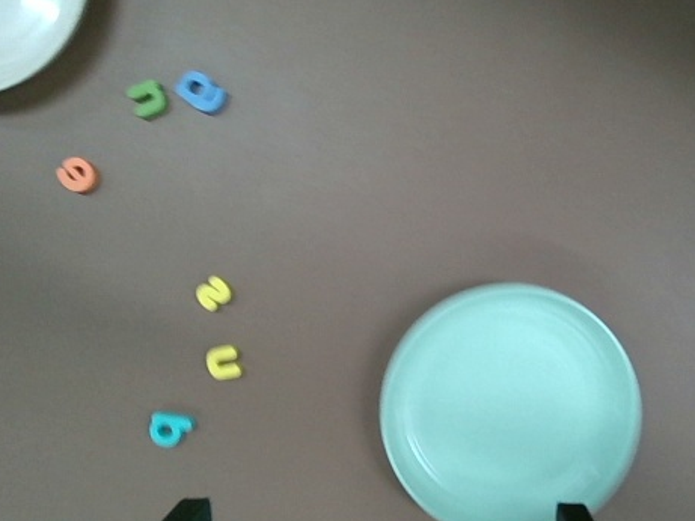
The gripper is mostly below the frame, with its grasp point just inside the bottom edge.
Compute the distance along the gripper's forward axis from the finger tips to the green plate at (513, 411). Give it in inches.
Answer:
11.7
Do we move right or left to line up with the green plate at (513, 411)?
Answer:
right
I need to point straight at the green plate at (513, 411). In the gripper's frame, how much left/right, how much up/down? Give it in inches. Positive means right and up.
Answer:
[3.2, -2.4]
